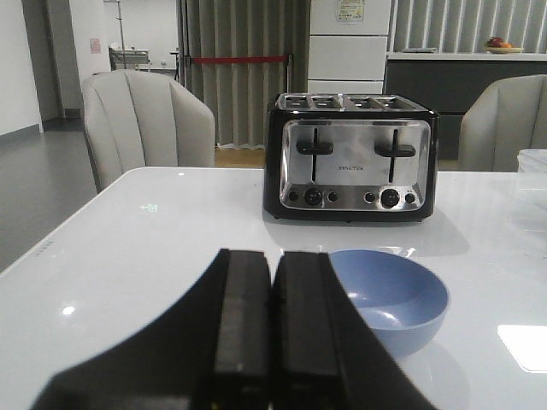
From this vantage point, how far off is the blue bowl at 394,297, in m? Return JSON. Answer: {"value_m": 0.440}
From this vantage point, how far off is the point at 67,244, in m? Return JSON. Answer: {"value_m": 0.597}
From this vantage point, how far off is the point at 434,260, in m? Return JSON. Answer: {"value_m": 0.557}
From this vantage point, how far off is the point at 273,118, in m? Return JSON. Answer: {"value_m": 0.620}
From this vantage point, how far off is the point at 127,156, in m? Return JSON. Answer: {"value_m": 1.505}
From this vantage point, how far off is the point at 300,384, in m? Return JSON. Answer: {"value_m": 0.070}
